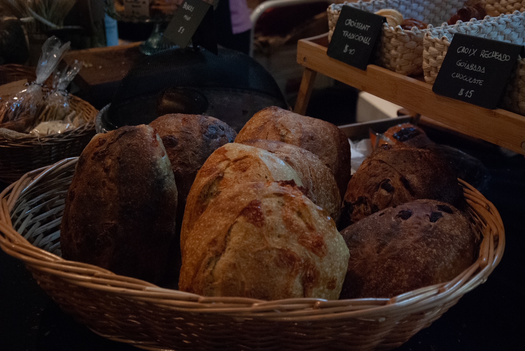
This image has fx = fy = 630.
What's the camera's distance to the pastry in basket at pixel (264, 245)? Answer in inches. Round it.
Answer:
About 25 inches
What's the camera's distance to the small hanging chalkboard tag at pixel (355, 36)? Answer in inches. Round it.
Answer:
About 36 inches
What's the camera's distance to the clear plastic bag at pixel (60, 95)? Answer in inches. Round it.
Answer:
About 44 inches
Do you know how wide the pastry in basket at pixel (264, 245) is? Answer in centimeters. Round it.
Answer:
About 17 centimeters
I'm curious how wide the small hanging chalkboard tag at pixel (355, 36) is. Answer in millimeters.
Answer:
About 62 millimeters
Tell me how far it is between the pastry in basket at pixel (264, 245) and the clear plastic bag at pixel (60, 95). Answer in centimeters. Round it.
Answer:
About 63 centimeters
